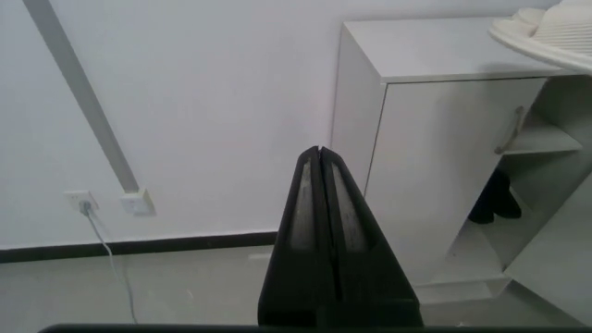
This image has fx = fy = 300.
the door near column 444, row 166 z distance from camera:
17.9 inches.
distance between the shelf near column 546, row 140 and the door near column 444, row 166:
9.2 inches.
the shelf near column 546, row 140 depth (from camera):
20.7 inches.
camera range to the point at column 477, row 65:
14.7 inches.
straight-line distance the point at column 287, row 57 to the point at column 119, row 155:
15.7 inches.
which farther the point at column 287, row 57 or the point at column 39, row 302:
The point at column 39, row 302.
